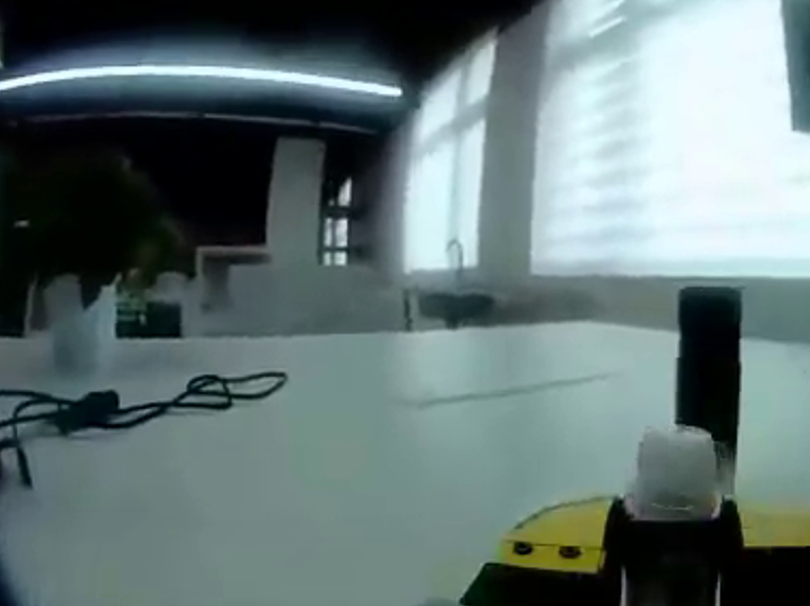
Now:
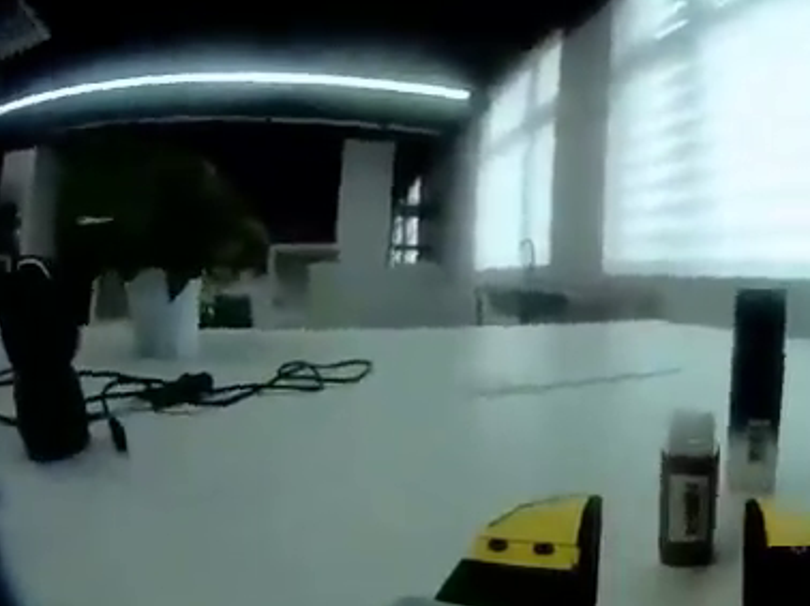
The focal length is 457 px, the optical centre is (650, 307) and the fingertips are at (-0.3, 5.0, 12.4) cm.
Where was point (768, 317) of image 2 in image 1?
[724, 317]
